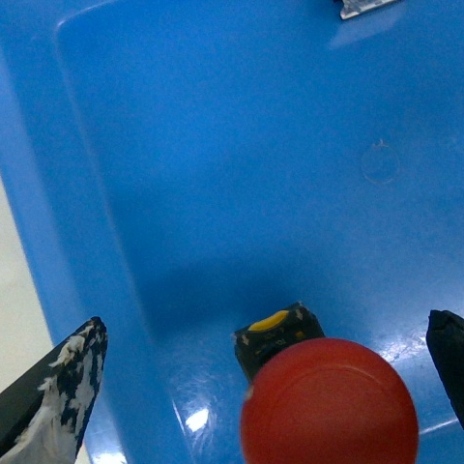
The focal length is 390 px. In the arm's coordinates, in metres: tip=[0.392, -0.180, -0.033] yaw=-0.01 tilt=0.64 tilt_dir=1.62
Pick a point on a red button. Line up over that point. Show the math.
Red button: at (329, 400)
Where the gripper would land: (270, 329)
Gap right in the image ≈ 0.010 m
Gap up in the image ≈ -0.012 m
Image right, in the arm's axes = (cos(yaw), sin(yaw)) = (cos(-0.01), sin(-0.01)) = (1.000, -0.010)
Image up, in the arm's axes = (-sin(yaw), cos(yaw)) = (0.010, 1.000)
Move = gap right × image right + gap up × image up = 0.010 × (1.000, -0.010) + (-0.012) × (0.010, 1.000) = (0.010, -0.012) m
New position = tip + move = (0.392, -0.180) + (0.010, -0.012) = (0.402, -0.192) m
Length of the move = √(0.010² + (-0.012)²) = 0.016 m
Lined up to begin with (within 0.02 m)? 0.016 < 0.02, so yes
